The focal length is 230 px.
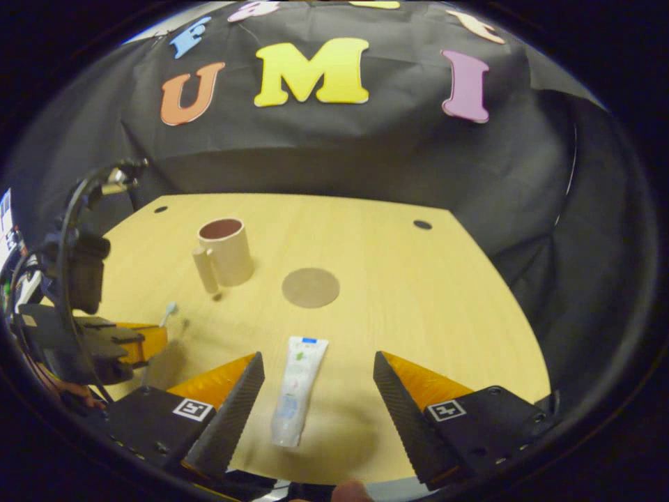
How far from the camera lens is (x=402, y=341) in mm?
271

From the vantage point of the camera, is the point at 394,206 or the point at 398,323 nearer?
the point at 398,323

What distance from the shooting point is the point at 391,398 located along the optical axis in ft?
0.33

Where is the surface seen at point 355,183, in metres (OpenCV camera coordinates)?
(0.065, -0.236, 0.663)

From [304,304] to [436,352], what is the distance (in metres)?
0.21

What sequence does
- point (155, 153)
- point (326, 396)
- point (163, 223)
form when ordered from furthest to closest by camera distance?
point (155, 153) > point (163, 223) > point (326, 396)

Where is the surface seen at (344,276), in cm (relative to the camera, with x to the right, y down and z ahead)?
(1.8, 5.0, 38.4)

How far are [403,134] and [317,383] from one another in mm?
676

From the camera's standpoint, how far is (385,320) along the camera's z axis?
304mm

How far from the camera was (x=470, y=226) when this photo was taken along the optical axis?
2.143 ft

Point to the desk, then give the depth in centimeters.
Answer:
(433,307), 32.8 centimeters

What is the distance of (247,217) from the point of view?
555mm

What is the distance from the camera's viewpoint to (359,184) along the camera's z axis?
2.174ft

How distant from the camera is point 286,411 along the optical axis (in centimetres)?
16.7

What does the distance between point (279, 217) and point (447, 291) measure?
442mm

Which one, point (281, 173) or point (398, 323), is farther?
point (281, 173)

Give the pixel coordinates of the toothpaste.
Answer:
(296, 386)

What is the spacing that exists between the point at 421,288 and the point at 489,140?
22.30 inches

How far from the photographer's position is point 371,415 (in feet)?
0.58
